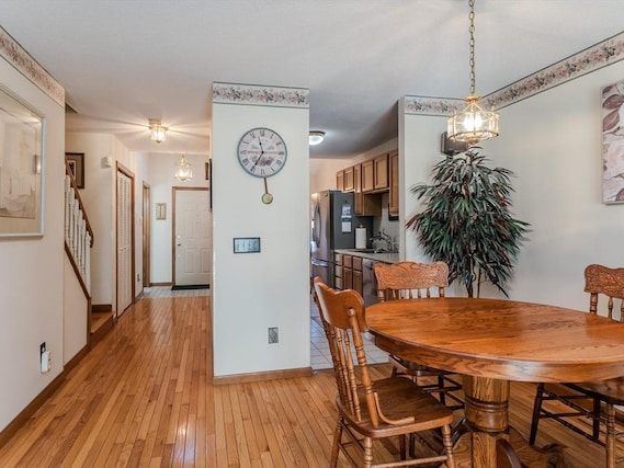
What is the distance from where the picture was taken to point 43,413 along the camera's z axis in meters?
2.46

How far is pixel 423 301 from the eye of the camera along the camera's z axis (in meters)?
2.04

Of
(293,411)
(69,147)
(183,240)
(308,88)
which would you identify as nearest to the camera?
(293,411)

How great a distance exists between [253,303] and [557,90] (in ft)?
8.94

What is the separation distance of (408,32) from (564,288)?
202 centimetres

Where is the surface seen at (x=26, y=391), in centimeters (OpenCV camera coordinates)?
(-178, 99, 242)

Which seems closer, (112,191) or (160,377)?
(160,377)

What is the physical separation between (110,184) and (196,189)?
2993mm

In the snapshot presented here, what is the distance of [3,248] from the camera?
7.07 ft

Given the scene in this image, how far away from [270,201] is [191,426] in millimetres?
1648

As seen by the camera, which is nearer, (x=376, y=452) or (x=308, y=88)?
(x=376, y=452)

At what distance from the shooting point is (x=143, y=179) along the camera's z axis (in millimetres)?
6694

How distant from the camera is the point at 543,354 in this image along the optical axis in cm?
116

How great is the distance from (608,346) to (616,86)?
184cm

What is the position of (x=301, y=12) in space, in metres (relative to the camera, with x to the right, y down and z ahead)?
(-0.06, -1.15, 1.98)

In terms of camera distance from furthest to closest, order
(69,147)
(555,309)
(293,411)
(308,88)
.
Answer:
(69,147) → (308,88) → (293,411) → (555,309)

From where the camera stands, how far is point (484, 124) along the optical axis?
1814 mm

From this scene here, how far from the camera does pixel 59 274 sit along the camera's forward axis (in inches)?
115

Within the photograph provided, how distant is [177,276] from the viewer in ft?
24.5

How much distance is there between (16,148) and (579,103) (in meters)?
3.58

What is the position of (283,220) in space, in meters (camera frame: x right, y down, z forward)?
(-0.23, -0.11, 3.08)

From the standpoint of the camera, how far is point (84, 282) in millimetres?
3692

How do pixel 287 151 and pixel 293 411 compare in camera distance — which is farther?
pixel 287 151
